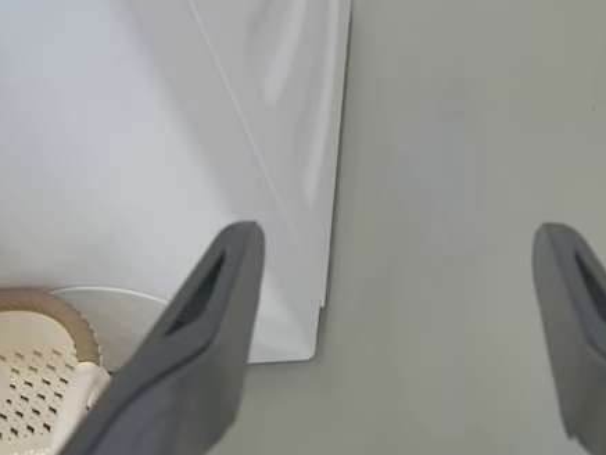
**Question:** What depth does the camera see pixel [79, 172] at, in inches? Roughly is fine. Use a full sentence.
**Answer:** Pixel [79, 172] has a depth from the camera of 12 in.

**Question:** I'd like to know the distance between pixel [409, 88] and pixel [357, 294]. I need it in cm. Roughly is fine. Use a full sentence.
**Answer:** From pixel [409, 88] to pixel [357, 294] it is 22 cm.

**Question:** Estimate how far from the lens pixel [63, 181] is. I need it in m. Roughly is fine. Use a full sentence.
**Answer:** The depth of pixel [63, 181] is 0.32 m.

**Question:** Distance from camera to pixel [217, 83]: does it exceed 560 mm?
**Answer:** No

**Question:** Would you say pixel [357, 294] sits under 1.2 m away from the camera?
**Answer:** Yes

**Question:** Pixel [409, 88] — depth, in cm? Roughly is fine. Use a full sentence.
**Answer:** The distance between the lens and pixel [409, 88] is 62 cm.

